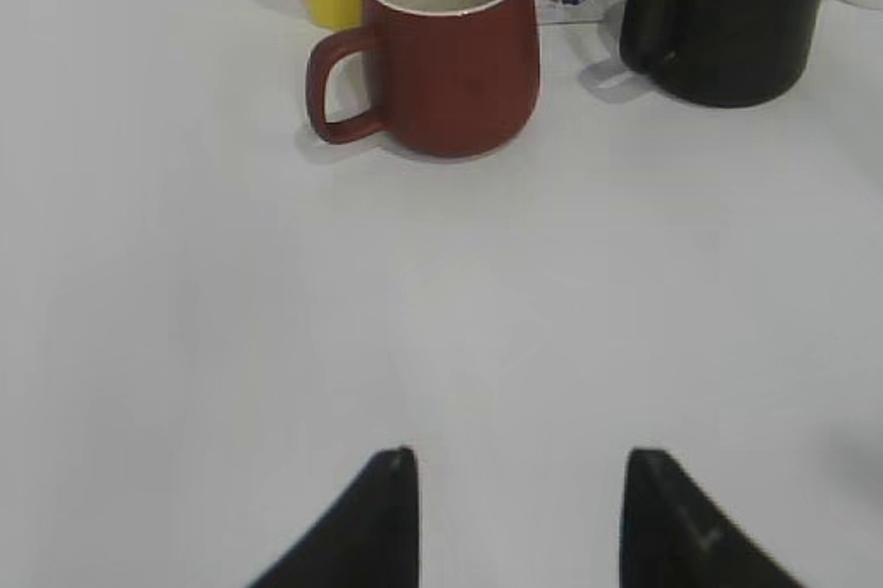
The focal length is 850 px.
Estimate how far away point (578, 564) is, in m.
0.289
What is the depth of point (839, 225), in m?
0.390
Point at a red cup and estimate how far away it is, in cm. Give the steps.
Position in the image: (445, 47)
Edges: (318, 42), (538, 42)
Size in pixels = 538 - 318 = 220 px
Real size ≈ 10.4 cm
Depth = focal length · real size / size in pixels = 850 · 10.4 / 220 = 40.2 cm
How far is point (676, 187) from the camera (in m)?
0.410
